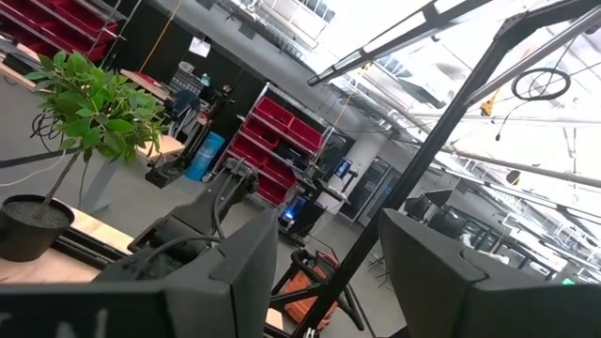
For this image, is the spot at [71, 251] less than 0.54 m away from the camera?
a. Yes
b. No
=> b.
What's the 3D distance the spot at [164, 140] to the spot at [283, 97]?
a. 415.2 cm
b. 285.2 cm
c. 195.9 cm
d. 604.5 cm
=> b.
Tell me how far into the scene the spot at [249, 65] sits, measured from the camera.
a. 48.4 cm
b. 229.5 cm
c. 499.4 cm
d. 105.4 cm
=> c.
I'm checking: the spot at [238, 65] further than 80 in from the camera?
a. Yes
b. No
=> a.
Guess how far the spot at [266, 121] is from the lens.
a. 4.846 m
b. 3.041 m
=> a.
